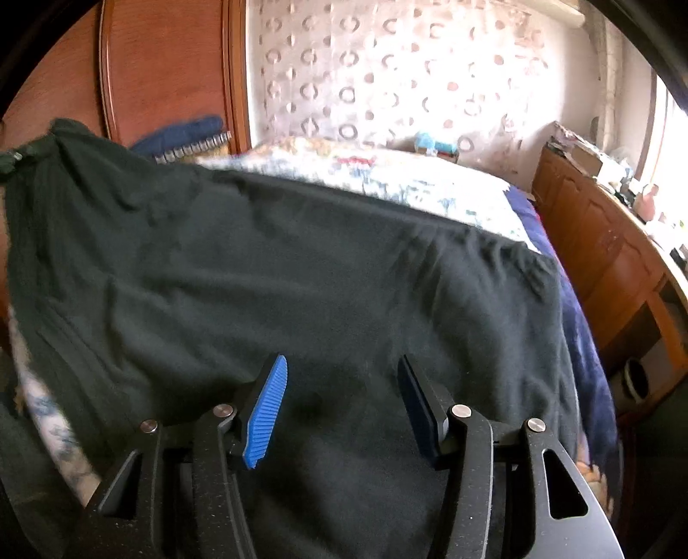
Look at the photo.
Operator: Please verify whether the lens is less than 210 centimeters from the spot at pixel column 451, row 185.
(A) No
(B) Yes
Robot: (B) Yes
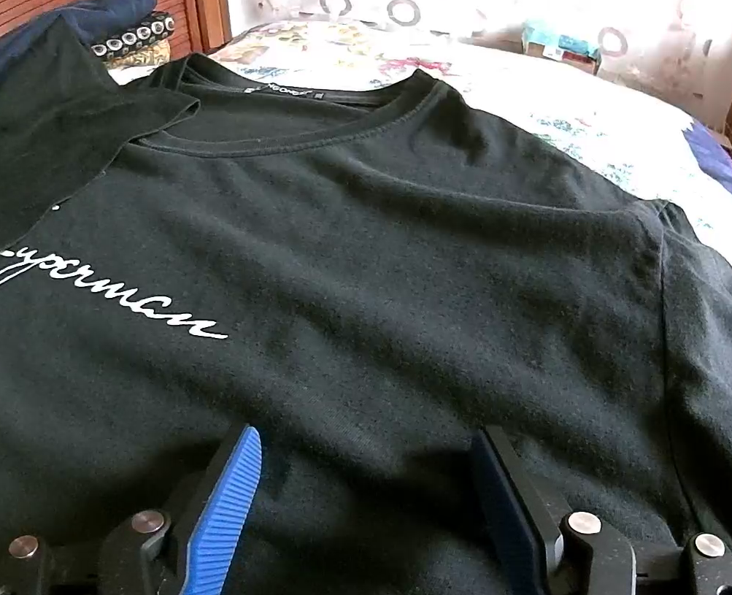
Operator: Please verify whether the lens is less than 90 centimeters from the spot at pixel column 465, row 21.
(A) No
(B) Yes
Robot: (A) No
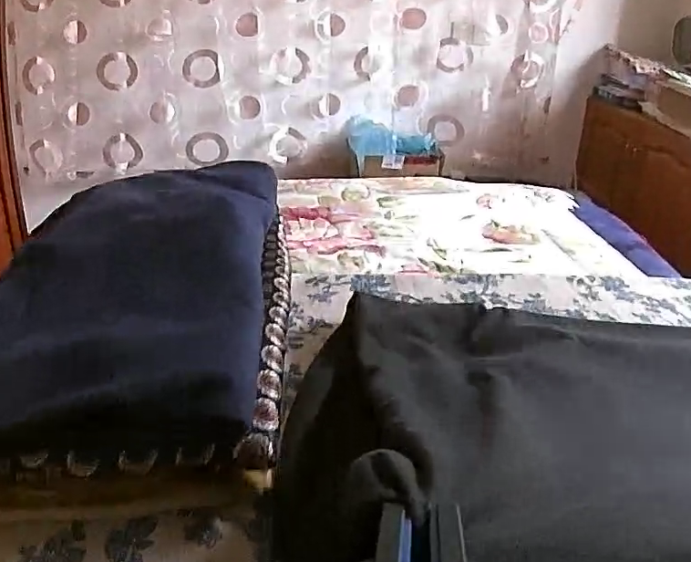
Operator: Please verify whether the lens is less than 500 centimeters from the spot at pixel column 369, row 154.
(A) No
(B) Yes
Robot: (B) Yes
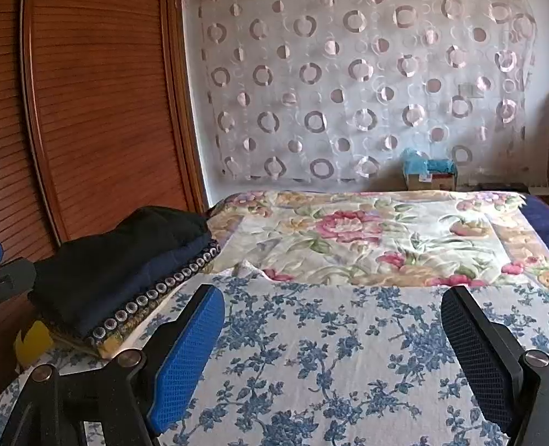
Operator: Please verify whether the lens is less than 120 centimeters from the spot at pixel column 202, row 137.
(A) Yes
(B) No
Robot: (B) No
